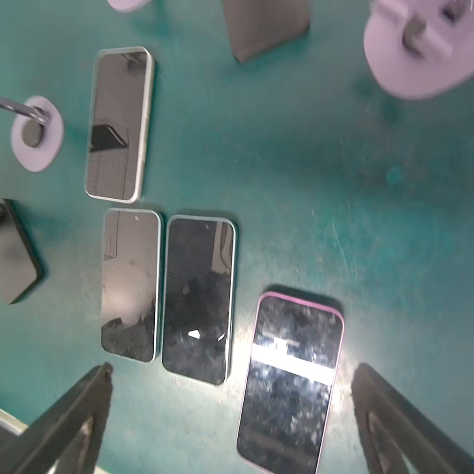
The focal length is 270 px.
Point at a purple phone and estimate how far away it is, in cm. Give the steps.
Location: (298, 326)
Edges: (247, 378), (331, 393)
Span in the image = sqrt((331 - 247)**2 + (393 - 378)**2) = 85 px
Real span ~ 7.1 cm
Distance = focal length * real span / span in the image = 270 * 7.1 / 85 = 22.6 cm
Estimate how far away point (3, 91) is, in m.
0.353
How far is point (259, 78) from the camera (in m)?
0.242
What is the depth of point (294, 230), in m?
0.232
